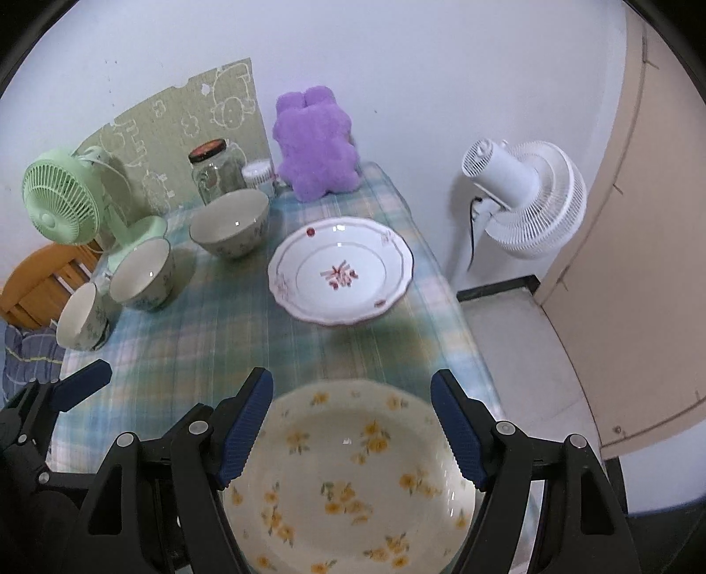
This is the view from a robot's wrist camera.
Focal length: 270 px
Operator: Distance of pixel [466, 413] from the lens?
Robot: About 0.082 meters.
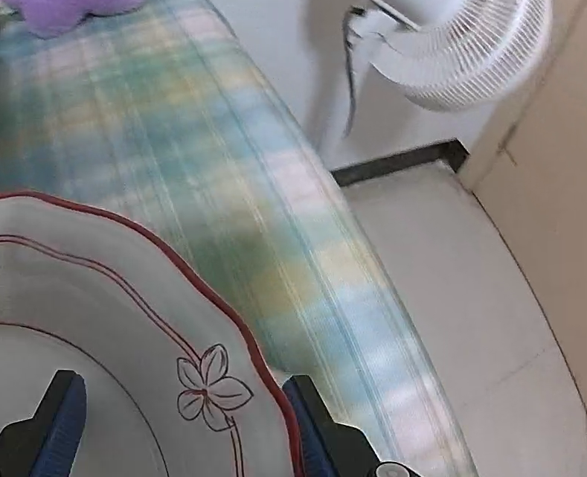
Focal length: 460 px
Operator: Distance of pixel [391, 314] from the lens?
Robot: About 0.272 meters.
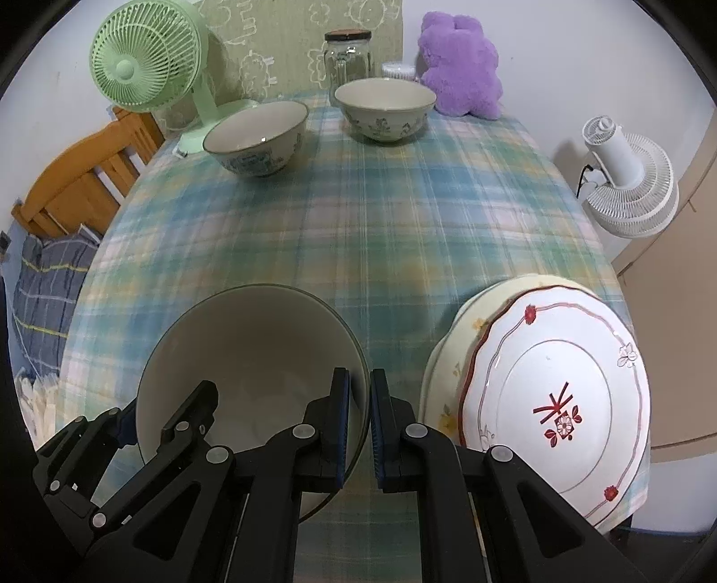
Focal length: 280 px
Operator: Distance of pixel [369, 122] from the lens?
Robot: About 0.259 meters.
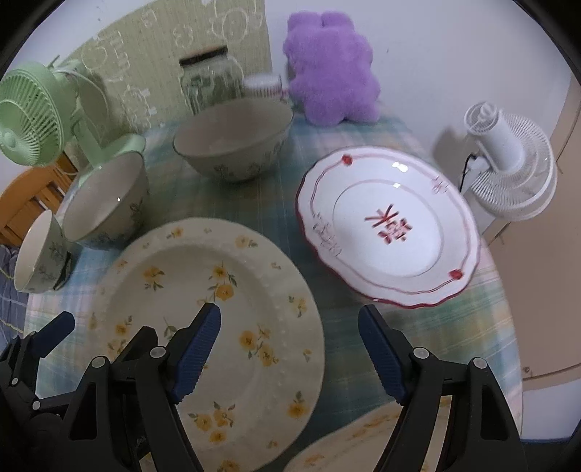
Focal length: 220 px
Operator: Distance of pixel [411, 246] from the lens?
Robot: About 0.184 meters.
